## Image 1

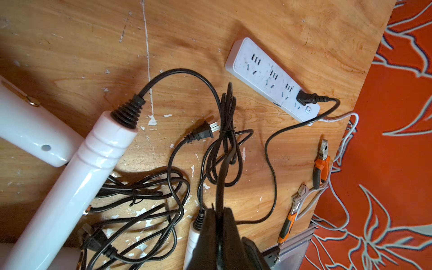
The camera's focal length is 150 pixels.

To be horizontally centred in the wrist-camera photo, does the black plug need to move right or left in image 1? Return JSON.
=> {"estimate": "left"}
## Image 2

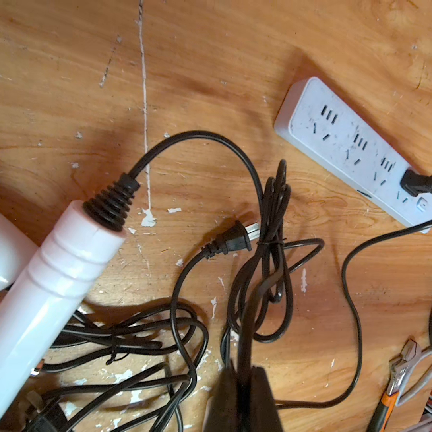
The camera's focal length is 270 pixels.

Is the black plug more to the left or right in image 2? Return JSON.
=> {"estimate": "right"}
